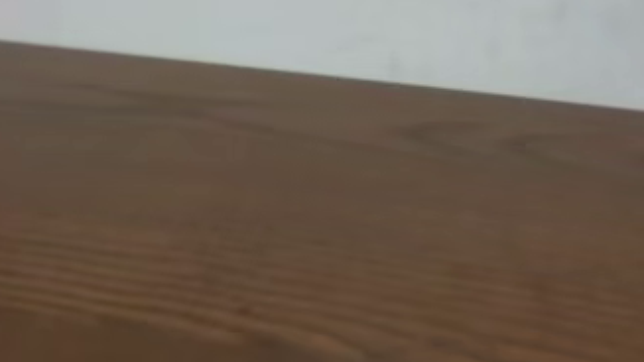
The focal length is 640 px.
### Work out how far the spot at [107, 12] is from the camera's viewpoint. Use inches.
25.1 in

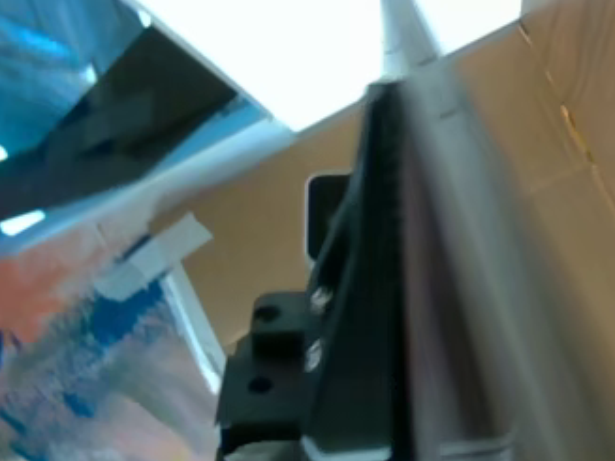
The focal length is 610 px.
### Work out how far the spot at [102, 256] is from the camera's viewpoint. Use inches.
37.5 in

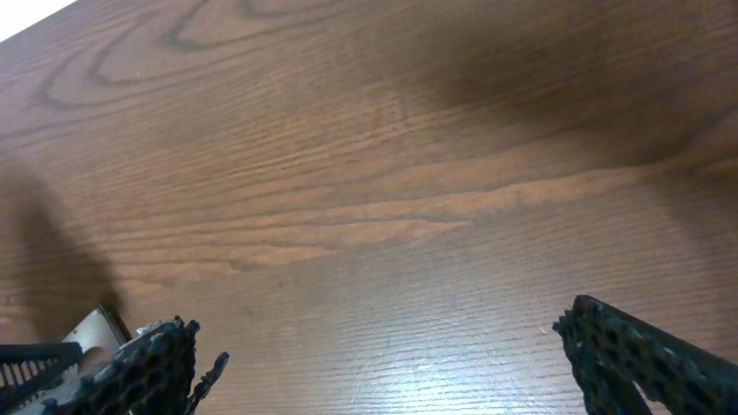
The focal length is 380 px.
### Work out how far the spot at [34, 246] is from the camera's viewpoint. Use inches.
16.4 in

